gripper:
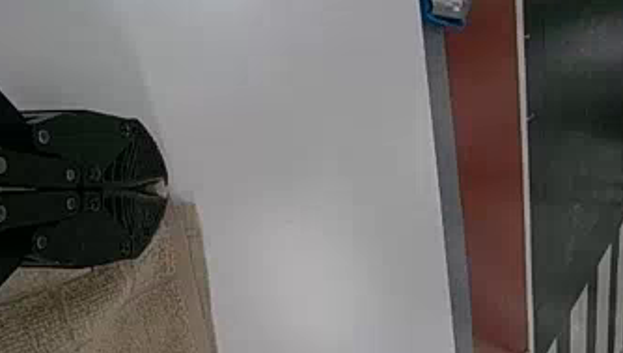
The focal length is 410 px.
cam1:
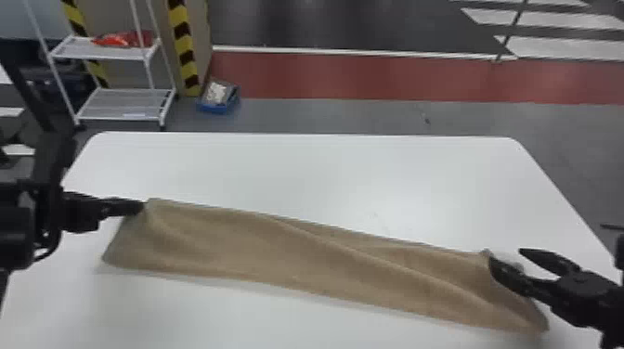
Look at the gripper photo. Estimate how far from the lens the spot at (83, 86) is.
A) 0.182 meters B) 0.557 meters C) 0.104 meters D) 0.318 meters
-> A) 0.182 meters
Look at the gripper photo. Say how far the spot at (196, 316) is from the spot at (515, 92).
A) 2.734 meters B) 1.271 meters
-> A) 2.734 meters
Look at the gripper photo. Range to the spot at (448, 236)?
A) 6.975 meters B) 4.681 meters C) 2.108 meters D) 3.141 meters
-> C) 2.108 meters
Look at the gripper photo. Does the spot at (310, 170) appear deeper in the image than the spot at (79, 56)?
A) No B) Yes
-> B) Yes
